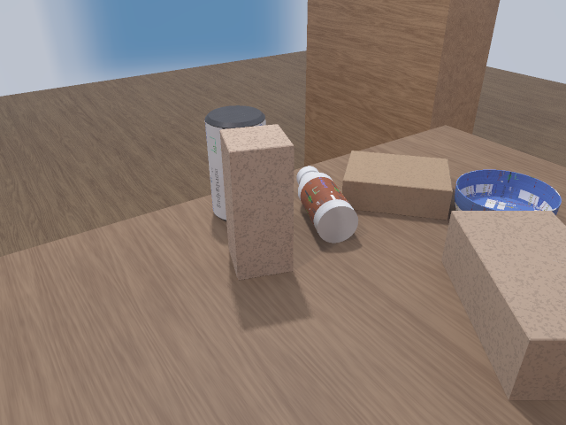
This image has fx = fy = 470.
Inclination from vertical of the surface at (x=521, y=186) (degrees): 7
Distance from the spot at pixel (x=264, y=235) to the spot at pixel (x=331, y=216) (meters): 0.089
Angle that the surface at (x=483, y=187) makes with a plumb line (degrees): 13
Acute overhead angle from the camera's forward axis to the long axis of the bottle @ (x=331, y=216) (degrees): 13
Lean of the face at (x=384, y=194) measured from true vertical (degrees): 0
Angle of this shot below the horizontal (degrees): 30
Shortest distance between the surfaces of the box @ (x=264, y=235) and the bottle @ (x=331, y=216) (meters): 0.037
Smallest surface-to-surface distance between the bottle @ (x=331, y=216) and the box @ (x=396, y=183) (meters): 0.006
